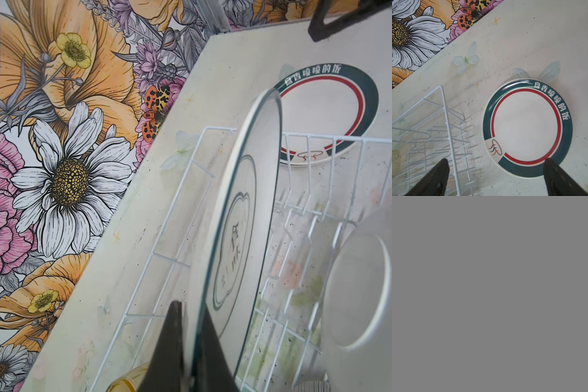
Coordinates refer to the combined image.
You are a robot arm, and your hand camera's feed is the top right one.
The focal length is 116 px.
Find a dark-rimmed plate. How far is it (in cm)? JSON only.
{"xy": [527, 127], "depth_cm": 23.0}
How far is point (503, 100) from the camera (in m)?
0.272
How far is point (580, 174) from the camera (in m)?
0.190
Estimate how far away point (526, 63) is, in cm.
28.1
